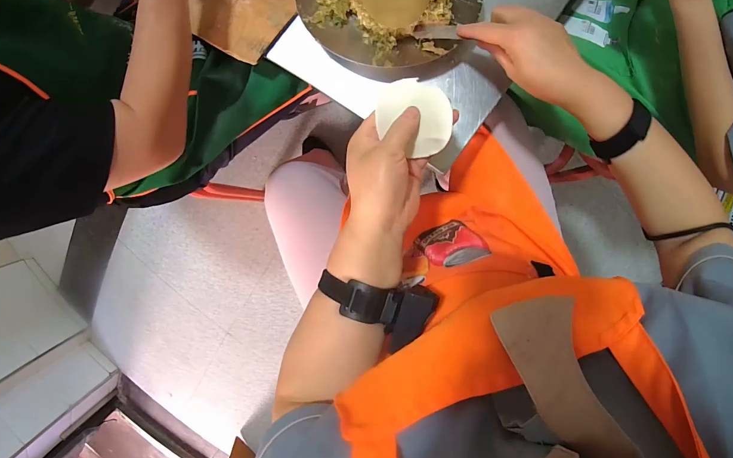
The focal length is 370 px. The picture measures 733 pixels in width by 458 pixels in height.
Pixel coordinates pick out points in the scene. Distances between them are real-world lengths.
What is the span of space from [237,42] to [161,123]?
183mm

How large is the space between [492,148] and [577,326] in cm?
36.4

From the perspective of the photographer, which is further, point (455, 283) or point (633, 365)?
point (455, 283)

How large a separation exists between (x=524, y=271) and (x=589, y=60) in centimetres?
34.2

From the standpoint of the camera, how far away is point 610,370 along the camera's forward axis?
0.191 metres

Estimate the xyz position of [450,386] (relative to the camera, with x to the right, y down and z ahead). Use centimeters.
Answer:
(5.6, 10.3, 22.2)

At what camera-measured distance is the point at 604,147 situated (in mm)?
305

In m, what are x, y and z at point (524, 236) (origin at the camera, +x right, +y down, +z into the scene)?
(0.225, 0.009, 0.488)

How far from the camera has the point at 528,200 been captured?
1.670 ft

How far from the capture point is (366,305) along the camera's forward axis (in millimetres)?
330

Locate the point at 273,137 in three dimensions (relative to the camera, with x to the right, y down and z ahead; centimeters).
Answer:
(-28.4, -28.4, 107.6)

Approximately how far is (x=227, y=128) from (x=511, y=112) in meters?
0.443

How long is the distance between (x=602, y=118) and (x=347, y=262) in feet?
0.914

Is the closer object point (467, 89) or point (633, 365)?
point (633, 365)

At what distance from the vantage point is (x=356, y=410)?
23.4 centimetres

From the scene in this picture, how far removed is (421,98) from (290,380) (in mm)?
301

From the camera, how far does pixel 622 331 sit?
0.196 m

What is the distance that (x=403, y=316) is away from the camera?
33.3 centimetres

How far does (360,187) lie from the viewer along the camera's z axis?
0.327m

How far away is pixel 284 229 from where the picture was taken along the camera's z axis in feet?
1.999
